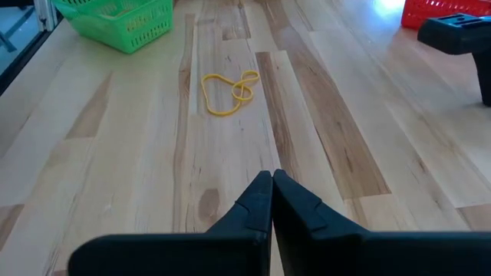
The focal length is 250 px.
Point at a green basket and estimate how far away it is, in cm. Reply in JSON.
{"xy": [123, 23], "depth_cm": 31.5}
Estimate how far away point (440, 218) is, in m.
0.194
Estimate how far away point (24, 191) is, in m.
0.214
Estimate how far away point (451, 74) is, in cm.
31.0
